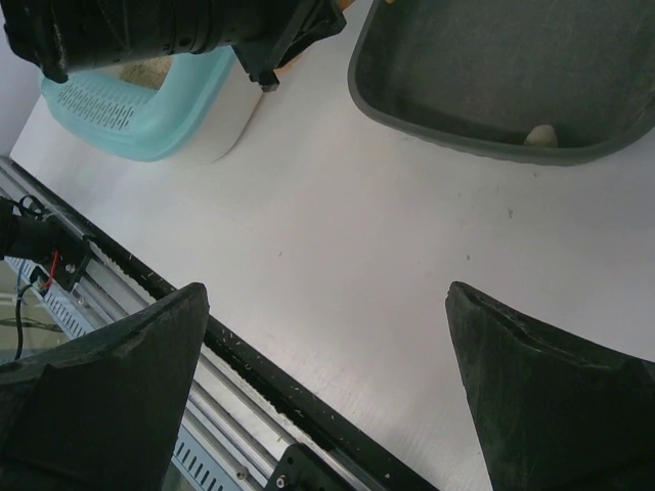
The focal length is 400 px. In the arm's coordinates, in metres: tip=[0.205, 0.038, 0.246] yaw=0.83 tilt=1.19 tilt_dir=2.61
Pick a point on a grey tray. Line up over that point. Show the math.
Grey tray: at (465, 76)
Spot straight below the gripper: (448, 321)
Offset right in the image ~ 0.035 m
Offset up in the image ~ 0.236 m
Image right, in the arm's axes = (cos(yaw), sin(yaw)) = (cos(0.83), sin(0.83)) = (0.675, 0.738)
Image up, in the arm's axes = (-sin(yaw), cos(yaw)) = (-0.738, 0.675)
Move = offset right * image right + offset up * image up = 0.035 * (0.675, 0.738) + 0.236 * (-0.738, 0.675) = (-0.151, 0.185) m
Target = tip + move = (0.205, 0.038) + (-0.151, 0.185) = (0.054, 0.223) m
Length of the move = sqrt((-0.151)**2 + 0.185**2) = 0.239 m
Lined up before the move (within 0.02 m)? 0.239 >= 0.02, so no
